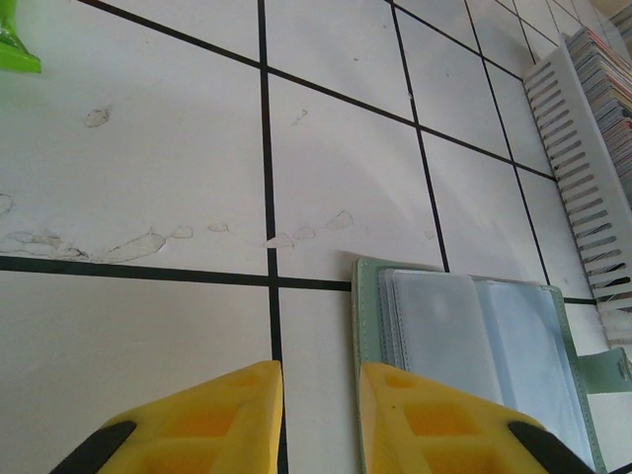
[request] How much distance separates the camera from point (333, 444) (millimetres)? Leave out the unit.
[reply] 134
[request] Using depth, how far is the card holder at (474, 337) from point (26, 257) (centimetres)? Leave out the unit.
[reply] 16.7
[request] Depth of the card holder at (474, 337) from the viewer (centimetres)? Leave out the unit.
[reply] 17.1
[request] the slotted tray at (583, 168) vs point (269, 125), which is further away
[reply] slotted tray at (583, 168)
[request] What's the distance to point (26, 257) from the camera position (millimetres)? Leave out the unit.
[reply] 105
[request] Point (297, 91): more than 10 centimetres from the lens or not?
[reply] yes
